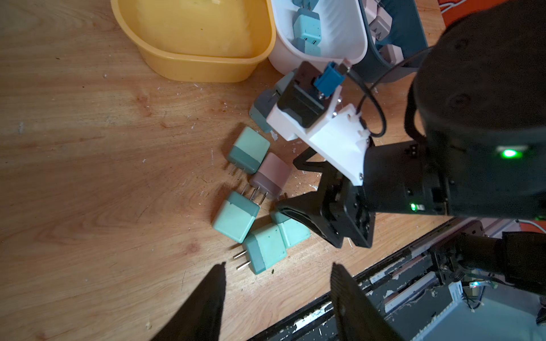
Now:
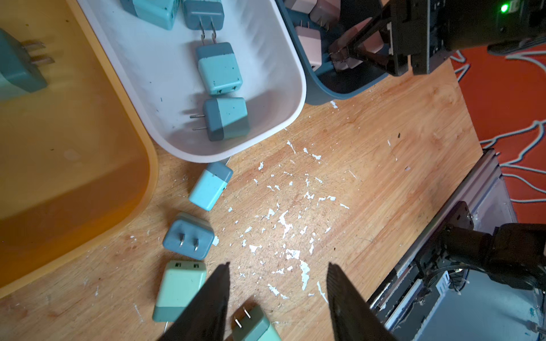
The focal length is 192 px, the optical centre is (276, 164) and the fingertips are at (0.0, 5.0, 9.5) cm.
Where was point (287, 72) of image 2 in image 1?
[353, 41]
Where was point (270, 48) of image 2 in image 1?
[342, 29]
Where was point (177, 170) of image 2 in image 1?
[264, 77]
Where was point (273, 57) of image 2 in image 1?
[344, 32]
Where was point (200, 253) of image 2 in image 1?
[268, 126]
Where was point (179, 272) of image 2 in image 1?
[254, 131]
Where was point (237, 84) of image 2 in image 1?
[318, 39]
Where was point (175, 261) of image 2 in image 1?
[250, 127]
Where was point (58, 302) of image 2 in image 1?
[169, 119]
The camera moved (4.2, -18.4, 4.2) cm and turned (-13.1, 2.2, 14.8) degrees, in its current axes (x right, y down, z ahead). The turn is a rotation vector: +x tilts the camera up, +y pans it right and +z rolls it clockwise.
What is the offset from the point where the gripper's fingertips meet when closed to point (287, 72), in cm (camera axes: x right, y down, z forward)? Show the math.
Same point in image 1: (353, 41)
Lens distortion: small
Without the rotation = (353, 41) rotated by (13.1, -2.2, -14.8) degrees = (313, -50)
Disparity in y = -50 - 72 = -122 px
Pixels from centre = -50 - 164 = -214 px
Depth = (focal length · move down - pixels from centre · move ahead) / disparity = (192 · (-18.4) - (-214) · 4.2) / (-122) = (-3532.8 - (-898.8)) / (-122) = -2634 / (-122) = 21.6 cm
Right of the camera ≈ 1.2 cm
Down from the camera ≈ -9.7 cm
From the fingertips = (right, down, depth) - fingertips = (1.2, -9.7, 21.6) - (0.0, 5.0, 9.5) = (1.2, -14.7, 12.1) cm
Would the fingertips close on that exact spot? no
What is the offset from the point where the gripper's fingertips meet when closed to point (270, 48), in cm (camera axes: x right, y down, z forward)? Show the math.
Same point in image 1: (342, 29)
Lens distortion: small
Without the rotation = (342, 29) rotated by (13.1, -2.2, -14.8) degrees = (297, -64)
Disparity in y = -64 - 48 = -112 px
Pixels from centre = -64 - 164 = -228 px
Depth = (focal length · move down - pixels from centre · move ahead) / disparity = (192 · (-18.4) - (-228) · 4.2) / (-112) = (-3532.8 - (-957.6)) / (-112) = -2575.2 / (-112) = 23.0 cm
Right of the camera ≈ -0.7 cm
Down from the camera ≈ -13.1 cm
From the fingertips = (right, down, depth) - fingertips = (-0.7, -13.1, 23.0) - (0.0, 5.0, 9.5) = (-0.7, -18.1, 13.5) cm
Would the fingertips close on that exact spot? no
